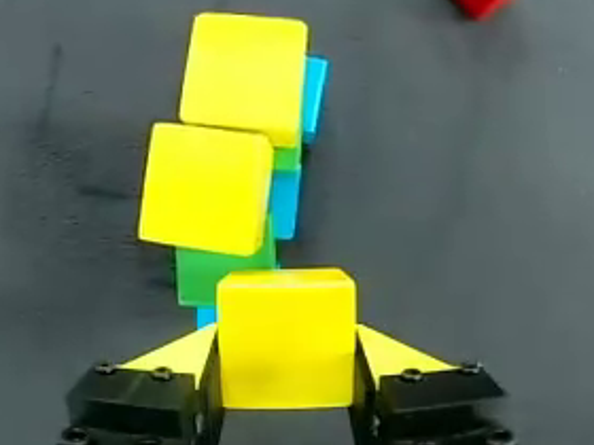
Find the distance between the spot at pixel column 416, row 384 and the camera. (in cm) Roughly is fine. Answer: 8 cm
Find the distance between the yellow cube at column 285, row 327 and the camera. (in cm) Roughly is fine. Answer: 10 cm
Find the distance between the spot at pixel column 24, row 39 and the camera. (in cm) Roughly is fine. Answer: 19 cm
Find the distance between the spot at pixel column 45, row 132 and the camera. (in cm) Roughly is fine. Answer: 20 cm
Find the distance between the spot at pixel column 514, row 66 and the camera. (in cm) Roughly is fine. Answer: 20 cm
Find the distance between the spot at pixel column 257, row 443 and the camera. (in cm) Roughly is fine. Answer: 20 cm
